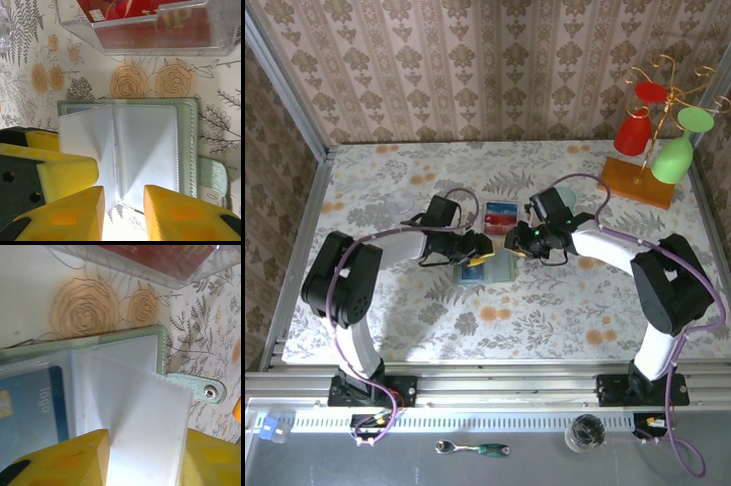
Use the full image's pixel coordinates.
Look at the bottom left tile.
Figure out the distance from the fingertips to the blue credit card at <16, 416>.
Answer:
About 5.5 cm from the blue credit card at <16, 416>.
